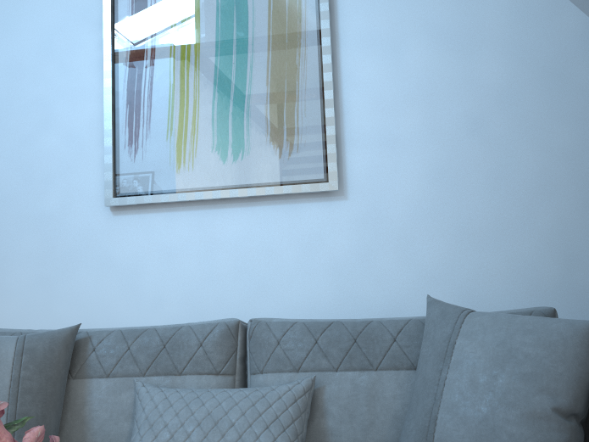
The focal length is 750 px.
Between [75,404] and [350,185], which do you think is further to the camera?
[350,185]

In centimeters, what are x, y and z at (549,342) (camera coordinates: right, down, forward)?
(63, 30, 186)

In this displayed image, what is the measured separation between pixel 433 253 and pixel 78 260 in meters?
1.44

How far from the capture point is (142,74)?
3.10 m

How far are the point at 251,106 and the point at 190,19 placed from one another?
18.3 inches

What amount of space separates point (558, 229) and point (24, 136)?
87.3 inches

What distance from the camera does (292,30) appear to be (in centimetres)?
300

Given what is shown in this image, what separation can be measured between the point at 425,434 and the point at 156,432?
72 centimetres

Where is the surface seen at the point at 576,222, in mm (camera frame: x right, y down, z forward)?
(1033, 5, 2762)

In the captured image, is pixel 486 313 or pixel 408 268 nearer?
pixel 486 313

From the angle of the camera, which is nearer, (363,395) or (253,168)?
(363,395)

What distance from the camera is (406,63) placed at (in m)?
2.93

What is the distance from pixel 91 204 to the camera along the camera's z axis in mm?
3128

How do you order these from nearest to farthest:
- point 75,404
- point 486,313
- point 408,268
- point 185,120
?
point 486,313, point 75,404, point 408,268, point 185,120

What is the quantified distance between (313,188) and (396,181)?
322 millimetres

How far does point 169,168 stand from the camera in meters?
3.04

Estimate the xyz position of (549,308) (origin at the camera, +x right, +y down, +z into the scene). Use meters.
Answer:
(0.74, 0.25, 2.20)

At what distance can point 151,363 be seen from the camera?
2323 millimetres

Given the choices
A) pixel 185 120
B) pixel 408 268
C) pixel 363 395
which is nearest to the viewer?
pixel 363 395

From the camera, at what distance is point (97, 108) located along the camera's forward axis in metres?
3.16

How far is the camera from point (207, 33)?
10.1ft

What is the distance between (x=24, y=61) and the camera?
128 inches

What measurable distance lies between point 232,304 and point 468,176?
1038 millimetres
